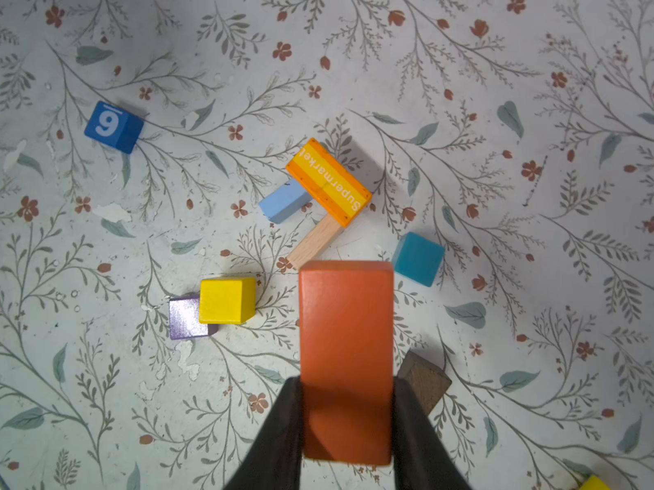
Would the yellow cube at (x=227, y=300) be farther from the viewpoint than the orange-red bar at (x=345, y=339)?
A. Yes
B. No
A. Yes

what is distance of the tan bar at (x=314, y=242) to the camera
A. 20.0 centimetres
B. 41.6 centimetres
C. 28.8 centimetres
A. 20.0 centimetres

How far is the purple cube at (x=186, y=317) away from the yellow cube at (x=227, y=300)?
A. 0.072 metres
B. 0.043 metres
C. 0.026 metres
B. 0.043 metres

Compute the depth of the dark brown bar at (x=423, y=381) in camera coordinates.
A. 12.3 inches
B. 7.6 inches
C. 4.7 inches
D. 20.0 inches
B. 7.6 inches

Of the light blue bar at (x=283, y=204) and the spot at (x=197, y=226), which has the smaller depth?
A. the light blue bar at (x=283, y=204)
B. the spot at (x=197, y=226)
A. the light blue bar at (x=283, y=204)

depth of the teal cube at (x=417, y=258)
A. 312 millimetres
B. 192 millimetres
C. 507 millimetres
B. 192 millimetres

